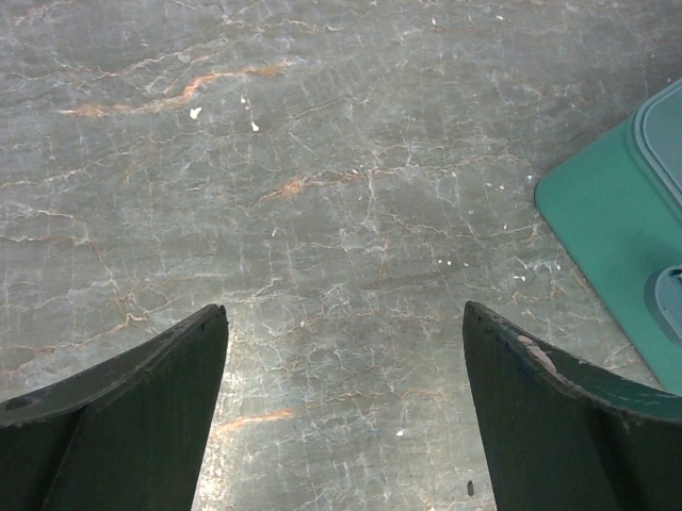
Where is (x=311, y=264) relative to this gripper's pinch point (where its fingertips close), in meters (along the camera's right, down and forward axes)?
(-0.023, -0.012, 0.199)

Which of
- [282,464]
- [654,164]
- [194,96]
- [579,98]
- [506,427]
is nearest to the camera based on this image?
[506,427]

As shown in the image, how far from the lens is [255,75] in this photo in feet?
1.21

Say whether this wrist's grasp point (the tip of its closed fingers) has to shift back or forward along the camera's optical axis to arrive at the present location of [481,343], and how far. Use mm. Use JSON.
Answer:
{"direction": "back", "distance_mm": 23}

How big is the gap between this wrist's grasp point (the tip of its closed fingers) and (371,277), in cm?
20.2

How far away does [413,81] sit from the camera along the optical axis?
379mm

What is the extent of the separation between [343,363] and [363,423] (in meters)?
0.04

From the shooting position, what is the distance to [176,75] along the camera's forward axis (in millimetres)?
364

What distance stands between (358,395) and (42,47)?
0.36 m

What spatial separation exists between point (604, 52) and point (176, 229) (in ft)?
1.29

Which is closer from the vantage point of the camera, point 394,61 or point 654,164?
point 654,164

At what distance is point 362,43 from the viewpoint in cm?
38.1

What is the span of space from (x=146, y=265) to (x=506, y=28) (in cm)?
35.5

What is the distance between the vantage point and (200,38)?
370mm

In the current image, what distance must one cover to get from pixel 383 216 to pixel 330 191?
45 millimetres

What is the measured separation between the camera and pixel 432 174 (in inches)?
14.46

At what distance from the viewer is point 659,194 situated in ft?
0.82

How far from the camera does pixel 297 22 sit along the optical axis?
37.9 cm

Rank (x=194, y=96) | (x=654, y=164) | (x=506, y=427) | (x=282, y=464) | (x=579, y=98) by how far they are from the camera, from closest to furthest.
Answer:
(x=506, y=427) → (x=654, y=164) → (x=282, y=464) → (x=194, y=96) → (x=579, y=98)

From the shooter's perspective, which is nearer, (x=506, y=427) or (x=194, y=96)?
(x=506, y=427)

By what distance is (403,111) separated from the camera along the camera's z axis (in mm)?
374

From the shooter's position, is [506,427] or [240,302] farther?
[240,302]

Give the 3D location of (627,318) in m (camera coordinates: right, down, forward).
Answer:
(0.214, 0.047, 0.338)

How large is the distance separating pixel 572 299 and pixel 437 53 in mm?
230

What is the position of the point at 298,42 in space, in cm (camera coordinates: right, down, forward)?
(-3.4, -17.5, 37.7)

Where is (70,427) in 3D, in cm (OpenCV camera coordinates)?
(-3.8, 2.4, 6.5)

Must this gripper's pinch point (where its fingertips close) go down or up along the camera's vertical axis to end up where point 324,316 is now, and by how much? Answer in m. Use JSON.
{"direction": "down", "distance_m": 0.026}
